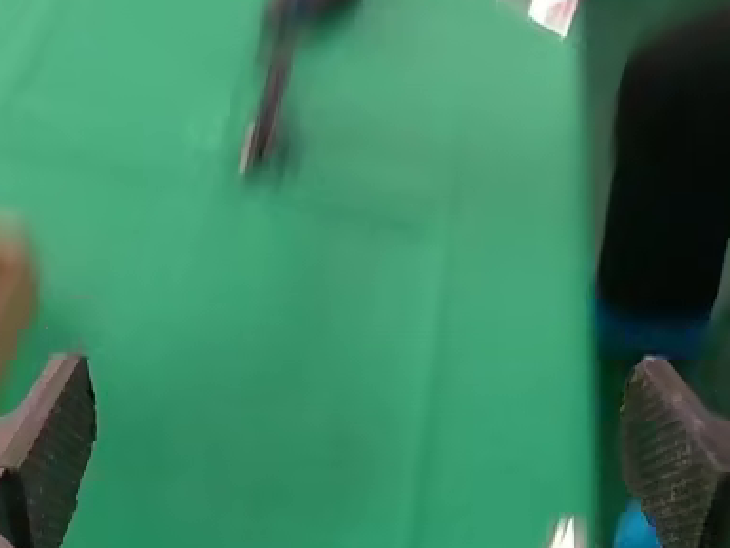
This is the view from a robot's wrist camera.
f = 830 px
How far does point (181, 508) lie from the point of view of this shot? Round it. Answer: 0.43 m
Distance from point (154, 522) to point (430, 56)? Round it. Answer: 0.43 m
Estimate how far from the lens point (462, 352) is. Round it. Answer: 0.52 m
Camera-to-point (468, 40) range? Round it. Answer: 0.69 m
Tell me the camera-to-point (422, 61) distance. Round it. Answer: 0.67 m
